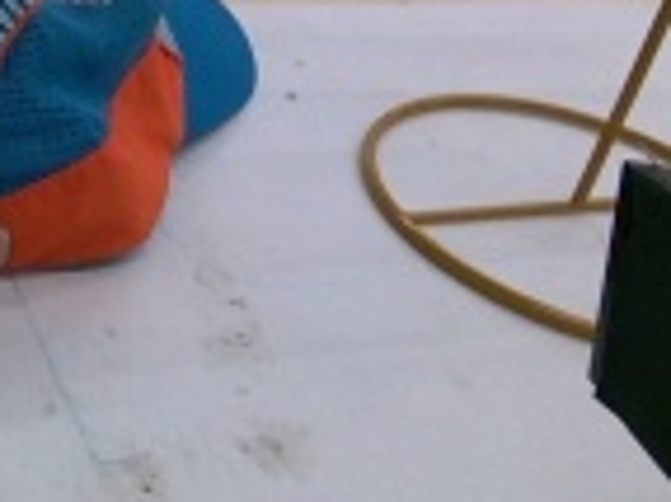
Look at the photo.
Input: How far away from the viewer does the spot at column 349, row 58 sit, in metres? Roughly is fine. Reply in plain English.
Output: The depth of the spot at column 349, row 58 is 0.46 m.
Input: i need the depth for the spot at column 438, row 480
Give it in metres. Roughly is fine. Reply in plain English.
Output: The spot at column 438, row 480 appears at a camera distance of 0.26 m.
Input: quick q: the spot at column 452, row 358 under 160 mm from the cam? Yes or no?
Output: no
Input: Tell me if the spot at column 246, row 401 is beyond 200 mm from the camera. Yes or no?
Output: yes
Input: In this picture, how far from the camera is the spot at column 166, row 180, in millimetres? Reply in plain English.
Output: The spot at column 166, row 180 is at a depth of 306 mm.
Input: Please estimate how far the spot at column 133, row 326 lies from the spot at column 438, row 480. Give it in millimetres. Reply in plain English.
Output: The distance separating the spot at column 133, row 326 and the spot at column 438, row 480 is roughly 86 mm.
